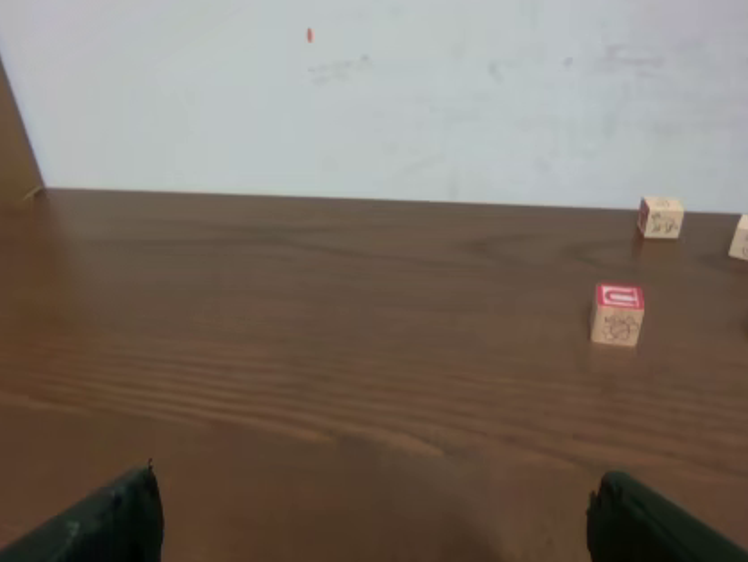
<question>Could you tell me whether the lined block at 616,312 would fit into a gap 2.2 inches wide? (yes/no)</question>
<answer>Yes</answer>
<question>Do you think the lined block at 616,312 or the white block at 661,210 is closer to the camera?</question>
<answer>lined block</answer>
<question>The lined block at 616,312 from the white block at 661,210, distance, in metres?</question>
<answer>0.181</answer>
